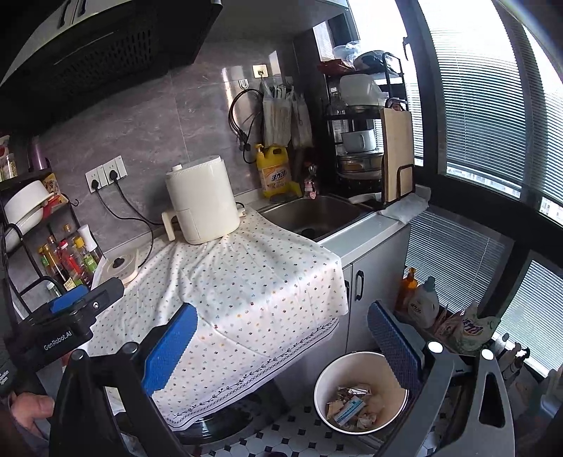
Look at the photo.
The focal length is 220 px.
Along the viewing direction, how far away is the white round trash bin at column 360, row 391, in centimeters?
About 53.7 centimeters from the camera.
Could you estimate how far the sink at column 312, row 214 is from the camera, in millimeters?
Depth: 913 millimeters.
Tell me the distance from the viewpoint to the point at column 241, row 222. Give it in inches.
Around 30.2 inches.
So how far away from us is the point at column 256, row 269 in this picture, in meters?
I'd say 0.526 meters.
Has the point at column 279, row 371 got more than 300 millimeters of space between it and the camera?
Yes.
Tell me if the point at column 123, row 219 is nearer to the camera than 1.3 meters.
Yes.
